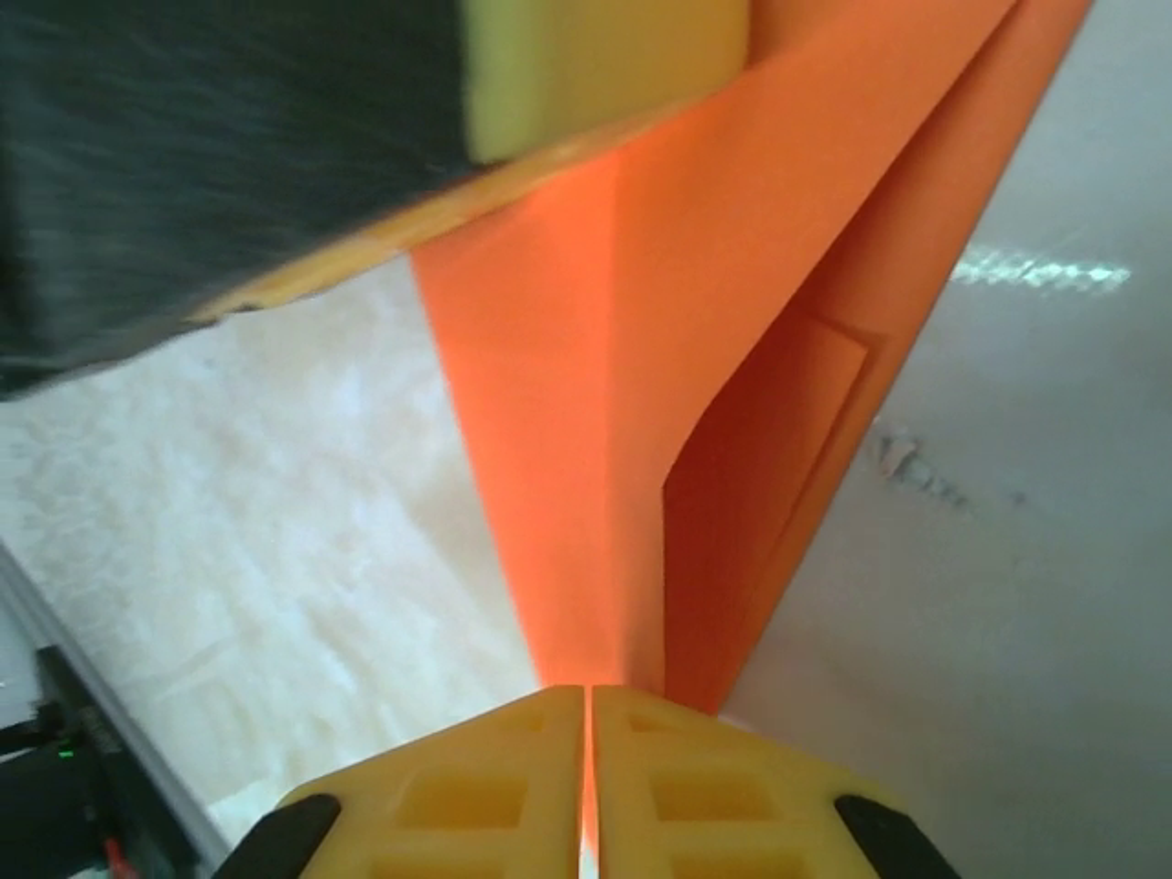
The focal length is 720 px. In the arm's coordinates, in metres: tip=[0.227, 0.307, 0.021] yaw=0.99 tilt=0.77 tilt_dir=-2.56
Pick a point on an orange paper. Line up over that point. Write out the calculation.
Orange paper: at (678, 334)
Spot straight below the gripper: (650, 682)
Error right in the image ~ 0.004 m
Error up in the image ~ 0.048 m
Image right, in the arm's axes = (cos(yaw), sin(yaw)) = (cos(0.99), sin(0.99)) = (0.549, 0.836)
Image up, in the arm's axes = (-sin(yaw), cos(yaw)) = (-0.836, 0.549)
Move = error right * image right + error up * image up = 0.004 * (0.549, 0.836) + 0.048 * (-0.836, 0.549) = (-0.038, 0.030) m
New position = tip + move = (0.227, 0.307) + (-0.038, 0.030) = (0.189, 0.337) m
Length of the move = sqrt((-0.038)**2 + 0.030**2) = 0.048 m
Lined up already (within 0.02 m)? 0.048 >= 0.02, so no
